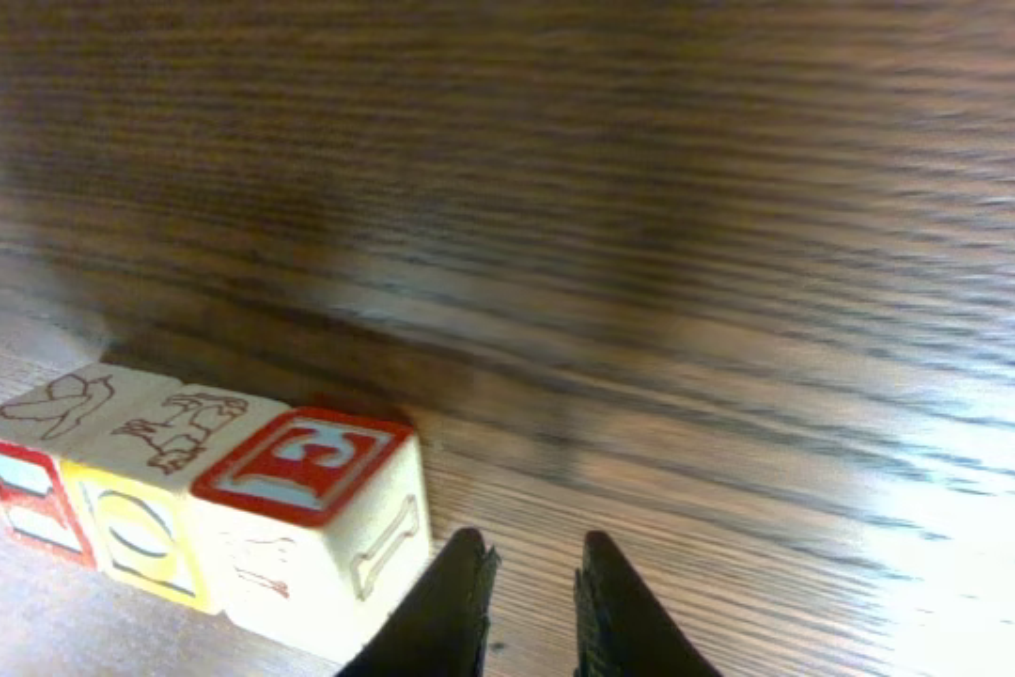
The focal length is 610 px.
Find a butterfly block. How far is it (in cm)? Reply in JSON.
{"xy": [311, 514], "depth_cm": 9.6}
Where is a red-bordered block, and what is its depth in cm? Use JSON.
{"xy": [17, 476], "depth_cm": 11.7}
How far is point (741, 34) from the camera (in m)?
0.073
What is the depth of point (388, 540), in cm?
11.0
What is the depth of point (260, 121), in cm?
10.2
